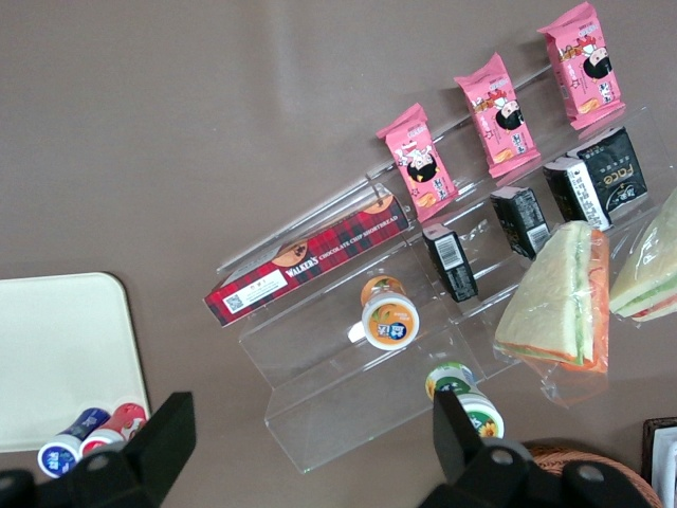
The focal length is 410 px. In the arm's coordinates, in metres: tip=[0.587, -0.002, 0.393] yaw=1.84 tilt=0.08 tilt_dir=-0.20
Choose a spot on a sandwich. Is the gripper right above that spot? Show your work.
Sandwich: pixel (560, 303)
Where the gripper would land: (344, 250)
Gap right in the image ≈ 0.180 m
Gap up in the image ≈ -0.027 m
Image right, in the arm's axes = (cos(yaw), sin(yaw)) = (cos(1.84), sin(1.84)) = (-0.266, 0.964)
Image up, in the arm's axes = (-sin(yaw), cos(yaw)) = (-0.964, -0.266)
Move = gap right × image right + gap up × image up = 0.180 × (-0.266, 0.964) + (-0.027) × (-0.964, -0.266) = (-0.022, 0.181) m
Target = tip + move = (0.587, -0.002) + (-0.022, 0.181) = (0.565, 0.179) m
Distance to move = √((-0.022)² + 0.181²) = 0.182 m
Lined up (within 0.02 m)? 0.182 ≥ 0.02, so no
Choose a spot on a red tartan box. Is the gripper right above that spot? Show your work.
Red tartan box: pixel (307, 265)
Where the gripper would land: (344, 250)
Gap right in the image ≈ -0.040 m
Gap up in the image ≈ -0.015 m
Image right, in the arm's axes = (cos(yaw), sin(yaw)) = (cos(1.84), sin(1.84)) = (-0.266, 0.964)
Image up, in the arm's axes = (-sin(yaw), cos(yaw)) = (-0.964, -0.266)
Move = gap right × image right + gap up × image up = -0.040 × (-0.266, 0.964) + (-0.015) × (-0.964, -0.266) = (0.025, -0.035) m
Target = tip + move = (0.587, -0.002) + (0.025, -0.035) = (0.612, -0.037) m
Distance to move = √(0.025² + (-0.035)²) = 0.043 m
Lined up (within 0.02 m)? 0.043 ≥ 0.02, so no
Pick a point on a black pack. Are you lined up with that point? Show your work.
Black pack: pixel (604, 174)
Where the gripper would land: (344, 250)
Gap right in the image ≈ 0.264 m
Gap up in the image ≈ 0.076 m
Image right, in the arm's axes = (cos(yaw), sin(yaw)) = (cos(1.84), sin(1.84)) = (-0.266, 0.964)
Image up, in the arm's axes = (-sin(yaw), cos(yaw)) = (-0.964, -0.266)
Move = gap right × image right + gap up × image up = 0.264 × (-0.266, 0.964) + 0.076 × (-0.964, -0.266) = (-0.143, 0.234) m
Target = tip + move = (0.587, -0.002) + (-0.143, 0.234) = (0.444, 0.232) m
Distance to move = √((-0.143)² + 0.234²) = 0.274 m
Lined up (within 0.02 m)? 0.274 ≥ 0.02, so no
